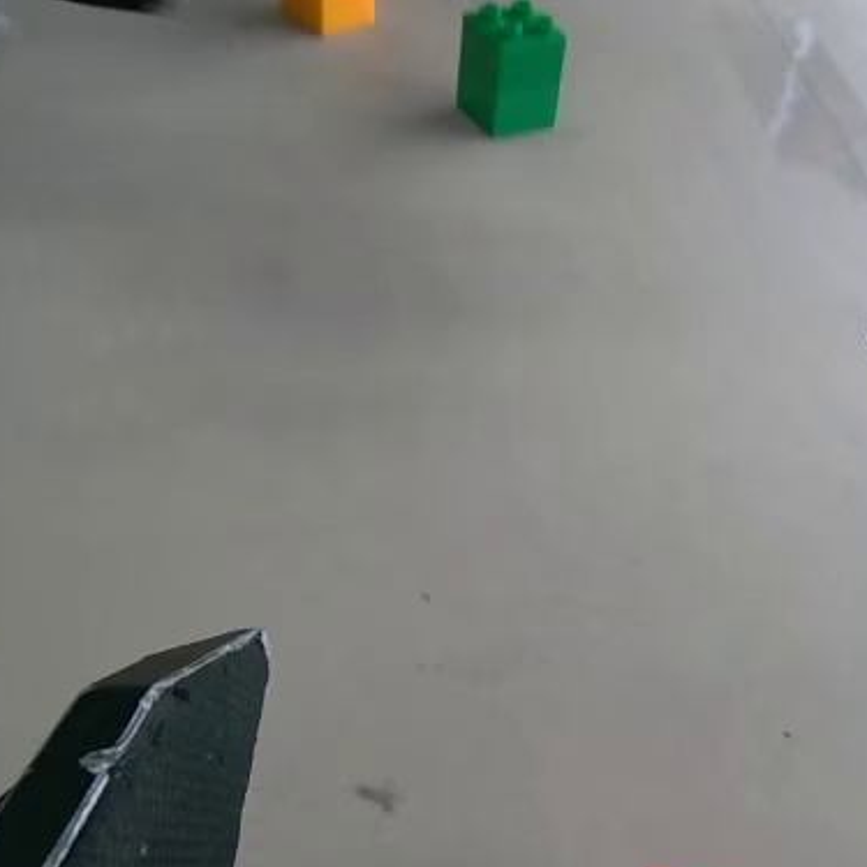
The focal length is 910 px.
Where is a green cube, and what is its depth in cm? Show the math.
Position in the image: (514, 45)
Edge pixels: (462, 64), (561, 72)
Apparent size = √((561 - 462)² + (72 - 64)²) = 99 px
Physical size ≈ 4.0 cm
Depth = focal length · physical size / apparent size = 910 · 4.0 / 99 = 36.8 cm
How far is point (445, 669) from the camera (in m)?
0.211
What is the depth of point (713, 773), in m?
0.202
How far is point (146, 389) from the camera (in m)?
0.258
